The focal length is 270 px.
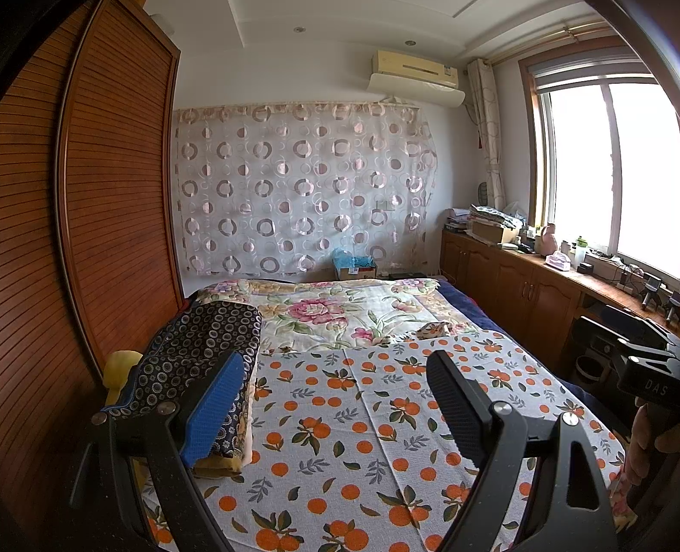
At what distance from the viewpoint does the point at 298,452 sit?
26.7 centimetres

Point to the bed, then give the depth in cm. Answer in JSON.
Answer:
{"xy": [453, 293], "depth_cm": 142.0}

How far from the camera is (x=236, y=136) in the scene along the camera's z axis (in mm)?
1762

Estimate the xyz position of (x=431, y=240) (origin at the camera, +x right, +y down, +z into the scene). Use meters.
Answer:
(0.818, -0.319, 2.274)

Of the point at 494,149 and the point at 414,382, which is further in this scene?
the point at 494,149

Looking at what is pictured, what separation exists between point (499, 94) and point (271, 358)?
8.308 ft

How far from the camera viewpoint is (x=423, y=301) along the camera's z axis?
1342mm

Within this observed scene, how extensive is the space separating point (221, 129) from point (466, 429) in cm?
226.9

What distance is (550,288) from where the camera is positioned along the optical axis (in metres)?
1.16

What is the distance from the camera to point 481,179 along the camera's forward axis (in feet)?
6.86

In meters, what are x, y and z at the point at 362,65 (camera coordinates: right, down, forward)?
(0.205, -1.774, 1.710)

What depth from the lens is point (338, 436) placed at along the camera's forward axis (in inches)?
11.59

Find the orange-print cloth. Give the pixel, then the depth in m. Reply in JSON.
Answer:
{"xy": [354, 409], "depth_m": 0.342}

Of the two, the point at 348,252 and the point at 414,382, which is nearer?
the point at 414,382

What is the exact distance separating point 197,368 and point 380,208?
202.3 centimetres

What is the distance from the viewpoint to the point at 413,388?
1.248 feet

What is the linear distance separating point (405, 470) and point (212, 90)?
2.48 metres

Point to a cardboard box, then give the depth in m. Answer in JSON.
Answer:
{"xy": [356, 271], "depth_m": 2.023}

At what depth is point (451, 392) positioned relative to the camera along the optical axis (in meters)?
0.09

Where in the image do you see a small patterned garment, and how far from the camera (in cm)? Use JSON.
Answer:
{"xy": [436, 330], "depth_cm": 98.9}

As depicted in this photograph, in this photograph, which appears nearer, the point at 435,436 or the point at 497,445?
the point at 497,445

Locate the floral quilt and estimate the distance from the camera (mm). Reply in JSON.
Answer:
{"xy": [324, 310], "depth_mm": 1230}
